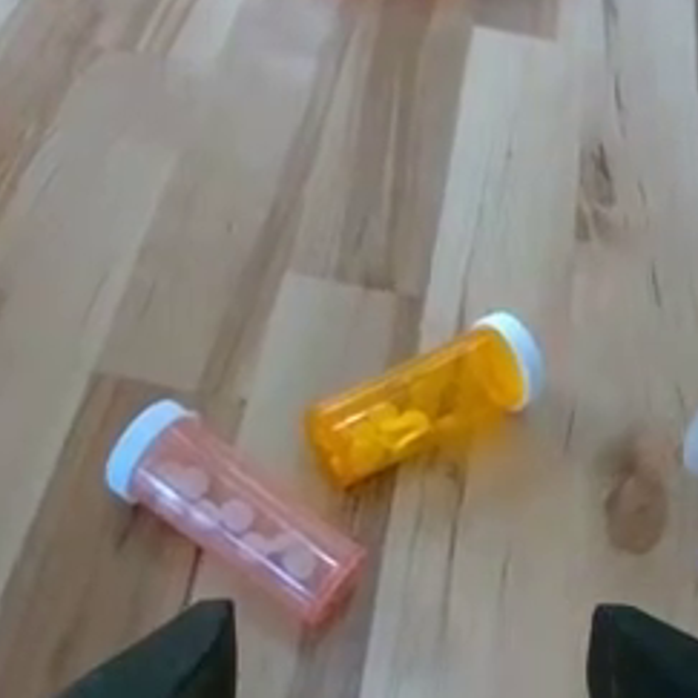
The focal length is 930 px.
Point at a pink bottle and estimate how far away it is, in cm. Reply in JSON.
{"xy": [176, 469], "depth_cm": 22.7}
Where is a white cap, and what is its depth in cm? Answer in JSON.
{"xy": [162, 412], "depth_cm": 22.7}
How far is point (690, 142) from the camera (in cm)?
33.5
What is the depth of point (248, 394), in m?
0.261
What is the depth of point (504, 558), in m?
0.243
